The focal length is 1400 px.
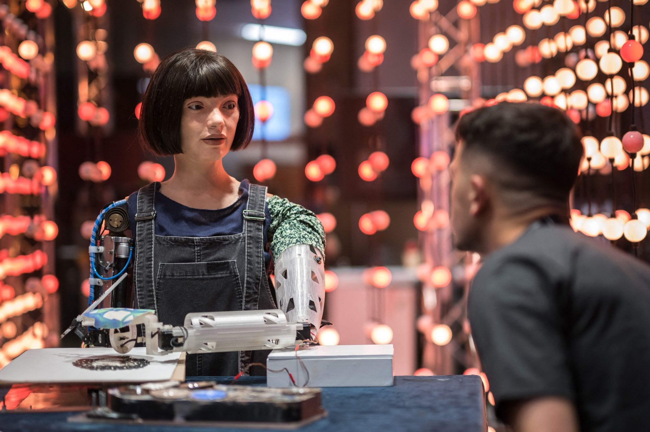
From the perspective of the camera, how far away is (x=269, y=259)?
9.76ft

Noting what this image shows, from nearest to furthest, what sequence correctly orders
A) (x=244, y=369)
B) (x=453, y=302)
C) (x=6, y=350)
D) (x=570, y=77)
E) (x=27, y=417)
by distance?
1. (x=27, y=417)
2. (x=244, y=369)
3. (x=570, y=77)
4. (x=6, y=350)
5. (x=453, y=302)

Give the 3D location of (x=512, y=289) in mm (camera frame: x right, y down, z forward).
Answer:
(210, 82, 1564)

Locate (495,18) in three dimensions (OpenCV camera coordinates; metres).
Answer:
(1.00, -1.16, 8.24)

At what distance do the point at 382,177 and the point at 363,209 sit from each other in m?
0.70

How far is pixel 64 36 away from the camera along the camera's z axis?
31.4 feet

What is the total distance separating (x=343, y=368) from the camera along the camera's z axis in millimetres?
2197

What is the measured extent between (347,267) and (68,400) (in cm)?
771

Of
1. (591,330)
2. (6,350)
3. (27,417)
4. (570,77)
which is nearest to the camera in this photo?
(591,330)

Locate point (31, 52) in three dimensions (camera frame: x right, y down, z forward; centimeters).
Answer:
(-114, -63, 542)

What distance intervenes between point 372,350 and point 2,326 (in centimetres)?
351

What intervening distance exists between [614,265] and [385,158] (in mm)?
4379

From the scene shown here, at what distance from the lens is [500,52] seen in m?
6.50

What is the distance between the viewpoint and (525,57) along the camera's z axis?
7.39m

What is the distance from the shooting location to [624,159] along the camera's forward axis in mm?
3852

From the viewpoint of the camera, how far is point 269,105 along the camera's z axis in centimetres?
546

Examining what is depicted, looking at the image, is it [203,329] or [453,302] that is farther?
[453,302]

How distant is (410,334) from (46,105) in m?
2.79

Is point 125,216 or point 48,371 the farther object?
point 125,216

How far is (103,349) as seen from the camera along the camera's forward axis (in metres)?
2.58

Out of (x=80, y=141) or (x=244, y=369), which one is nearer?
(x=244, y=369)

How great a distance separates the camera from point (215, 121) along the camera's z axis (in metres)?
2.84

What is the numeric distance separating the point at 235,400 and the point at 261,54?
141 inches
